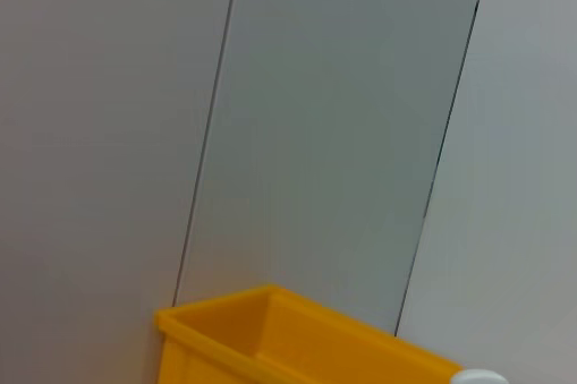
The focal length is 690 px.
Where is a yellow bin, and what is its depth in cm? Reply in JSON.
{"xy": [293, 361], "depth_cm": 58.0}
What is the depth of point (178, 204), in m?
0.49
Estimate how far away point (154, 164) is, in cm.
45.7
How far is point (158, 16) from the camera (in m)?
0.43
